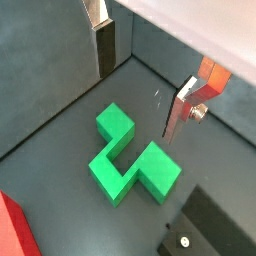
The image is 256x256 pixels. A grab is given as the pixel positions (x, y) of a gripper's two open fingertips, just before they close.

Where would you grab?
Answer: [[96, 195], [119, 169]]

